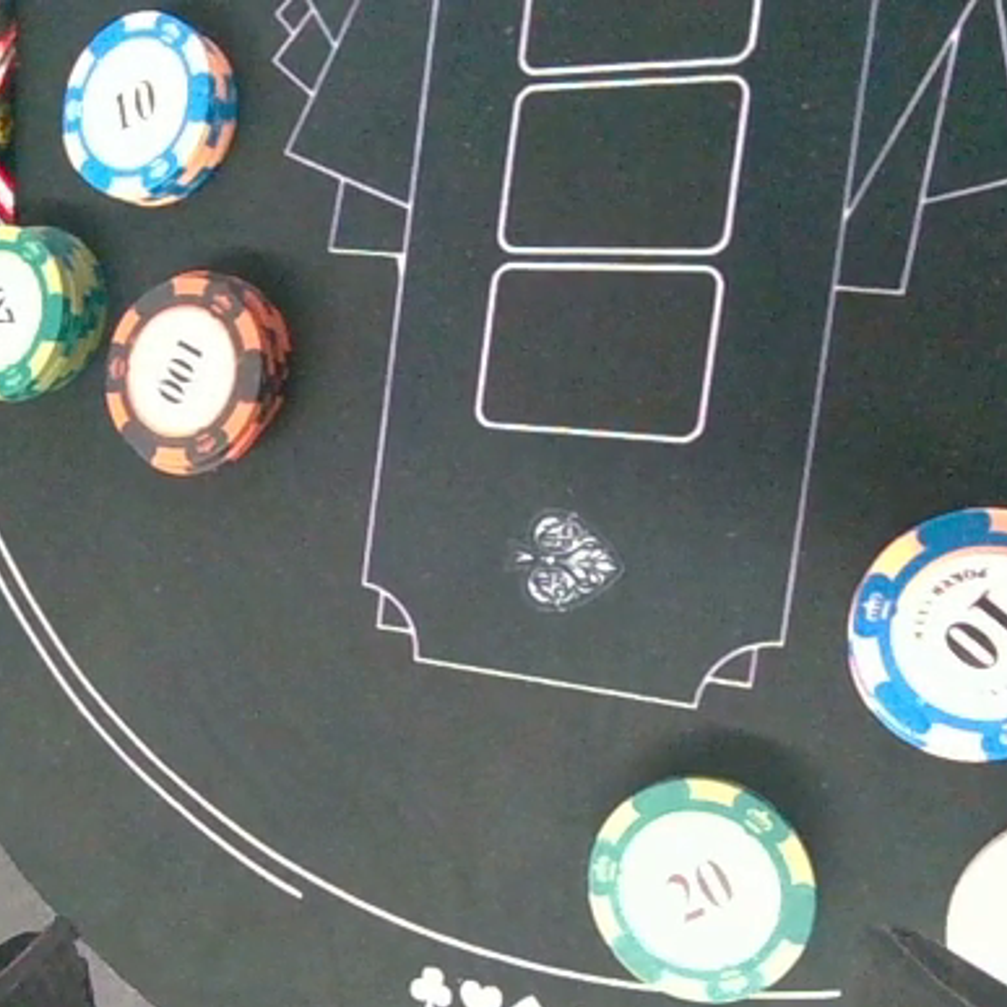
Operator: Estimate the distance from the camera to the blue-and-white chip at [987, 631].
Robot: 16.2 cm.
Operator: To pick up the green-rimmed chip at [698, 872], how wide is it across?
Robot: 3.9 cm.
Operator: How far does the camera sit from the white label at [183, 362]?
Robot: 21.5 cm.
